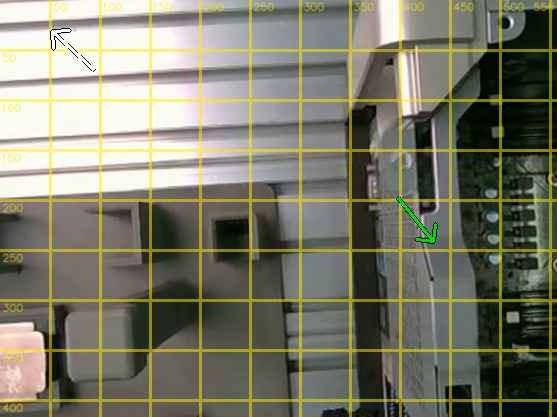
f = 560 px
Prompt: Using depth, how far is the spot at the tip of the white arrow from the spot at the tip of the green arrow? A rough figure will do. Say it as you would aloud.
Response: Thirty-one centimetres.

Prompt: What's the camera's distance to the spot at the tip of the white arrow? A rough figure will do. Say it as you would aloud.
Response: Thirty-nine centimetres.

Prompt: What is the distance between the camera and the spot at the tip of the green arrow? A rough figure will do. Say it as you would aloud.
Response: Twenty-one centimetres.

